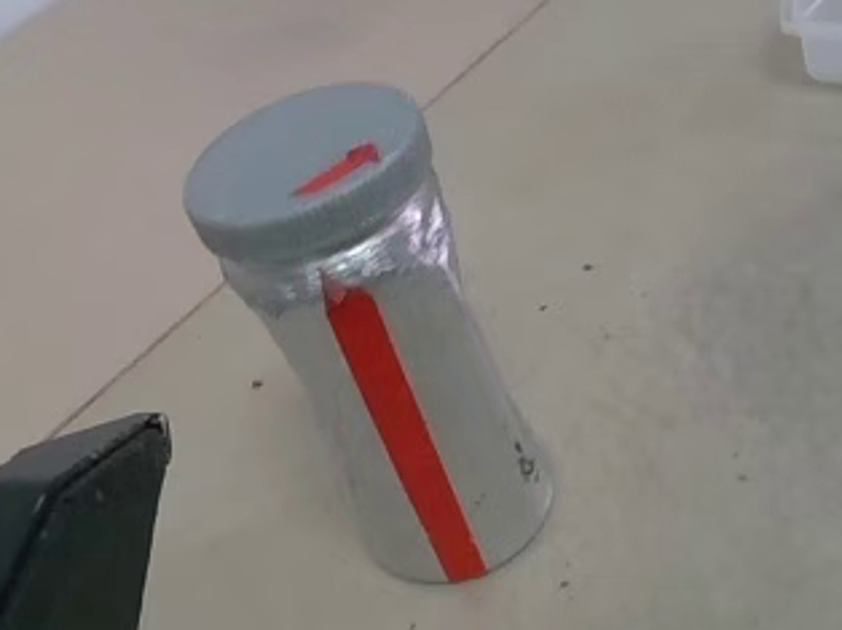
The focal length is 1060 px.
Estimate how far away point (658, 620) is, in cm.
23.5
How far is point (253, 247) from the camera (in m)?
0.200
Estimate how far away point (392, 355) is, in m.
0.219
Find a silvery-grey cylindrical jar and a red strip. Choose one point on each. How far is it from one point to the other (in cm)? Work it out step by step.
Silvery-grey cylindrical jar: at (317, 205), depth ≈ 19.5 cm
Red strip: at (352, 312), depth ≈ 21.0 cm
Offset across the image ≈ 2.0 cm
Depth offset = 21.0 - 19.5 = 1.5 cm
Total distance = √(offset across the image² + depth offset²) = √(2.0² + 1.5²) = 2.5 cm
